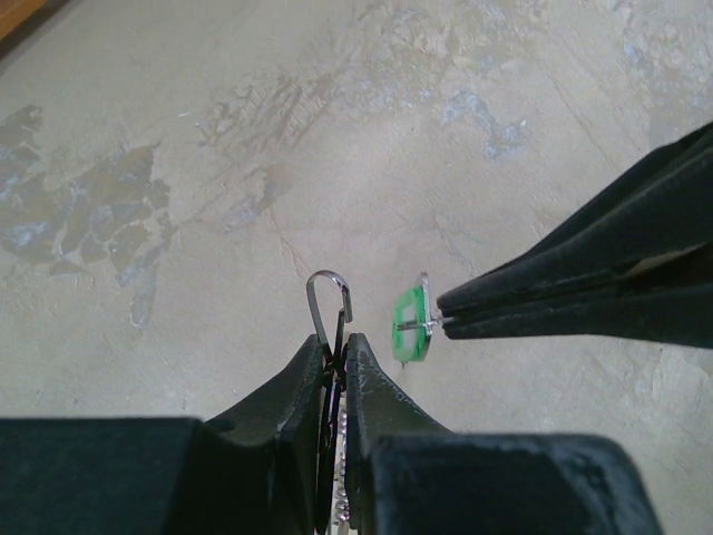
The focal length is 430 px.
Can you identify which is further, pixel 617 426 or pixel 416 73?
pixel 416 73

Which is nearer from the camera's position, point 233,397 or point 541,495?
point 541,495

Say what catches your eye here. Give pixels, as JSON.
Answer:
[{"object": "keyring", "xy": [331, 297]}, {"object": "green key", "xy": [409, 326]}]

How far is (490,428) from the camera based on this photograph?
0.24 m

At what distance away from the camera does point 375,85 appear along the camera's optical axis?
287mm

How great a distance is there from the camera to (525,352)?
24.9 centimetres

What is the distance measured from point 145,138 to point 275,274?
0.13 m

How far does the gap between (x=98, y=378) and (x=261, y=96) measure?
20.0 cm

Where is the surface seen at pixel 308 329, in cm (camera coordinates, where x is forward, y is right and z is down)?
(25.2, -3.1, 3.4)

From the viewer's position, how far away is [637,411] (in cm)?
24.1

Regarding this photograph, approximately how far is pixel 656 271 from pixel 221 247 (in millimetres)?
232

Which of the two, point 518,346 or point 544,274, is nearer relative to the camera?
point 544,274

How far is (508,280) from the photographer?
10.0 cm

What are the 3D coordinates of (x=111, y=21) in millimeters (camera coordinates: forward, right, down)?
(300, -175, -174)

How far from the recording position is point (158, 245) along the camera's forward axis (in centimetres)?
26.4

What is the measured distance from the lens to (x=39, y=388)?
0.24m

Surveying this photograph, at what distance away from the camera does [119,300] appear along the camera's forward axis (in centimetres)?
25.6
